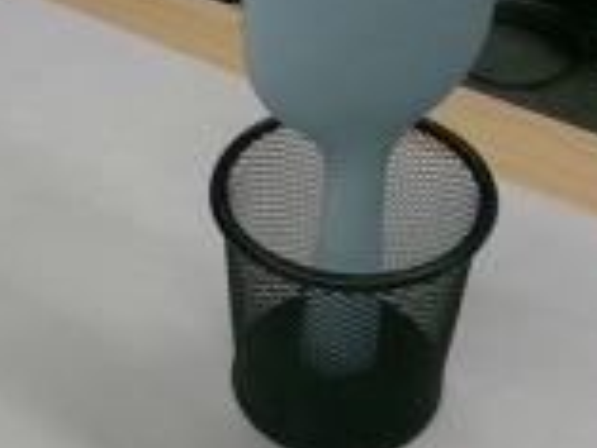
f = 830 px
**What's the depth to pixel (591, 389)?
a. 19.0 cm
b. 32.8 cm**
b. 32.8 cm

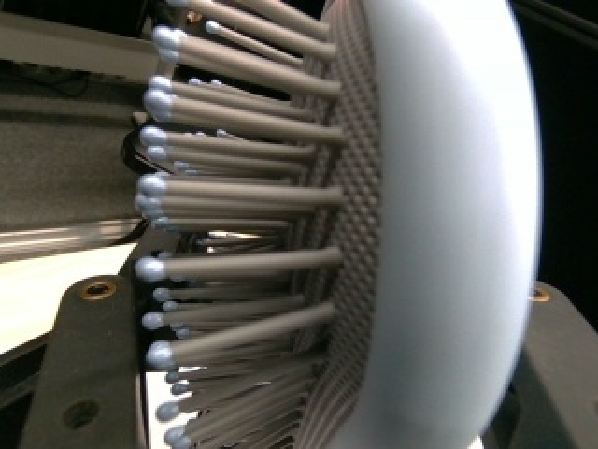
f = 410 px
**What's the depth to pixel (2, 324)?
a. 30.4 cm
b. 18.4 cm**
a. 30.4 cm

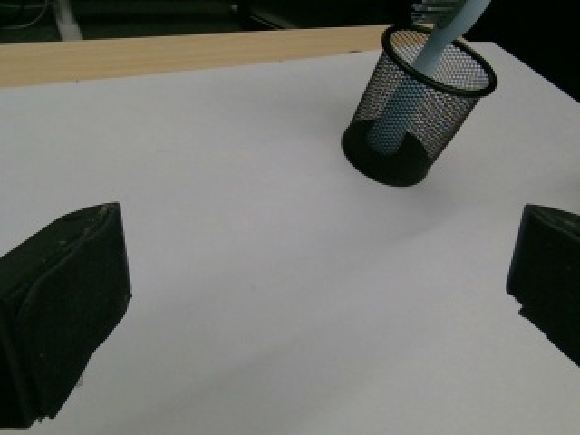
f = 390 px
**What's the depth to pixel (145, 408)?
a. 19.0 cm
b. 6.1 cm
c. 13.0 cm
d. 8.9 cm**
a. 19.0 cm

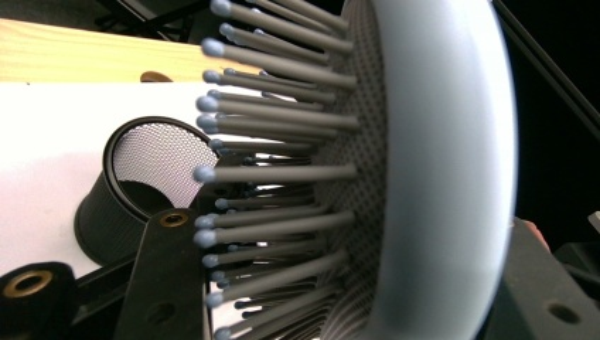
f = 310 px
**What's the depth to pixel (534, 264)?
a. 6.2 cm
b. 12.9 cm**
a. 6.2 cm

